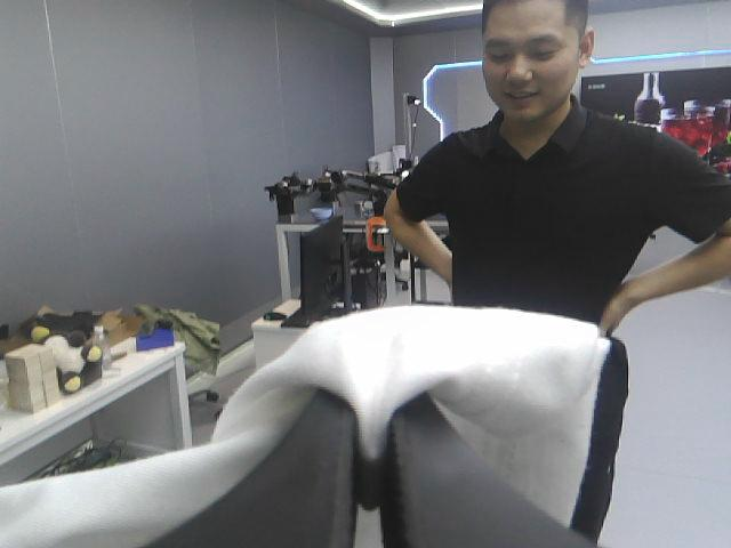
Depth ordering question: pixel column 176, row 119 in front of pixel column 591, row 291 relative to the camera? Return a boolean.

False

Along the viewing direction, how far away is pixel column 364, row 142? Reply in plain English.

The range from the camera to pixel column 364, row 142 is 18.6 feet.

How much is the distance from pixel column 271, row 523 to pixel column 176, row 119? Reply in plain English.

The 3D distance between pixel column 271, row 523 and pixel column 176, row 119 comes to 11.4 feet.

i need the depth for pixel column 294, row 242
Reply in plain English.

Pixel column 294, row 242 sits 11.4 feet from the camera.

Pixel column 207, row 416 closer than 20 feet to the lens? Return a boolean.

True

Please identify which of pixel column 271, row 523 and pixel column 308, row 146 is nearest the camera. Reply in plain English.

When pixel column 271, row 523 and pixel column 308, row 146 are compared by distance to the camera, the closer is pixel column 271, row 523.

